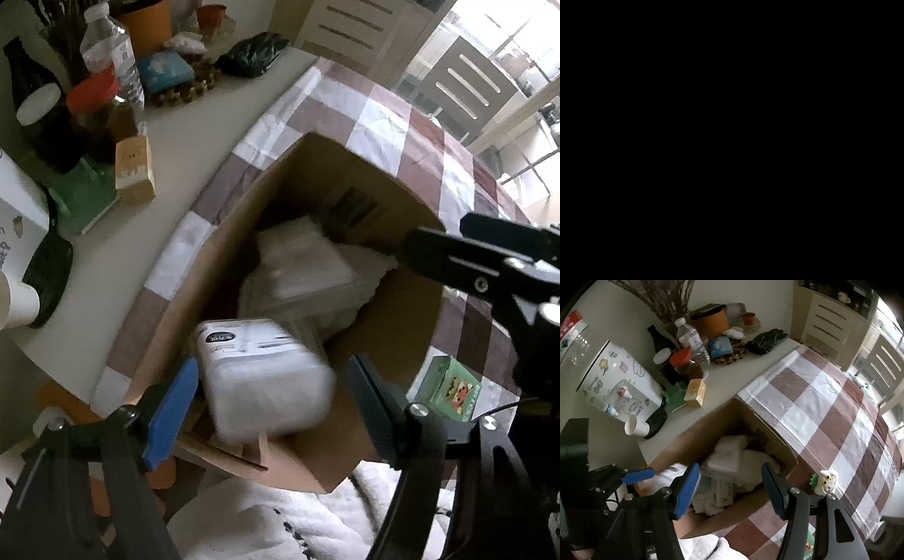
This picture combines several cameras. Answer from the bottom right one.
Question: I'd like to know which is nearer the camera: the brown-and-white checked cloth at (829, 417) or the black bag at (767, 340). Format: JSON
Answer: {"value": "brown-and-white checked cloth"}

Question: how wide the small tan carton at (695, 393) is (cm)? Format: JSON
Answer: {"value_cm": 6.0}

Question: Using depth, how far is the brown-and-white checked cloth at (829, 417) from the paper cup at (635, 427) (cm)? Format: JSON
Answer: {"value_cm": 58.9}

